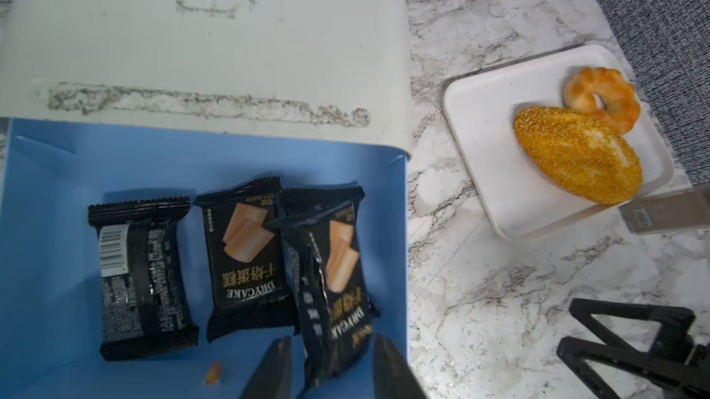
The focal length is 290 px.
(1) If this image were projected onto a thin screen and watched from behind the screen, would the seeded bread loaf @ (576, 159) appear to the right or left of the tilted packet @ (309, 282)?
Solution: Left
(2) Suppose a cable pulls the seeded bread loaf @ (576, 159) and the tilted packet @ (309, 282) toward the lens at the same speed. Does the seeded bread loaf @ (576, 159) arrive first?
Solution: No
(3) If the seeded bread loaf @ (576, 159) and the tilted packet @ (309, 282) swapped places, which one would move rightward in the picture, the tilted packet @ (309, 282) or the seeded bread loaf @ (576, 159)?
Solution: The tilted packet
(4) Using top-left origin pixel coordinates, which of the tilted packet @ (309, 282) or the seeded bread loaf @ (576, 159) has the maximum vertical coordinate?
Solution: The tilted packet
